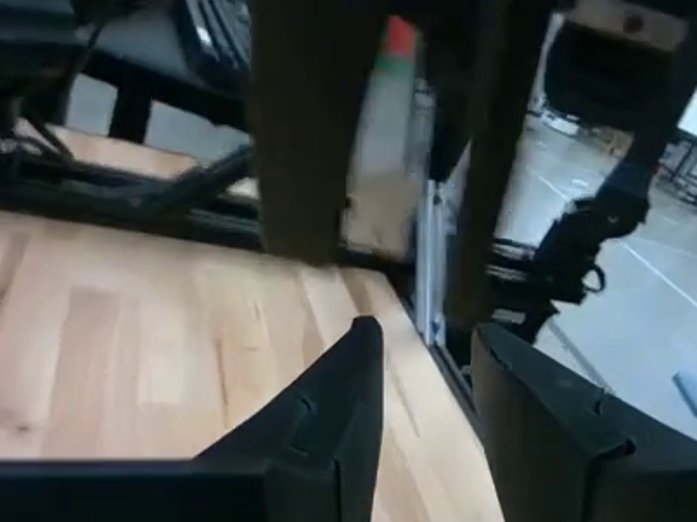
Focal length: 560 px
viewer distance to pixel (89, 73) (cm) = 72.5
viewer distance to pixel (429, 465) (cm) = 36.9
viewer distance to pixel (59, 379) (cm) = 32.5
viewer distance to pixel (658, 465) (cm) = 5.5
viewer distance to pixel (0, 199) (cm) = 43.6
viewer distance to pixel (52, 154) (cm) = 48.3
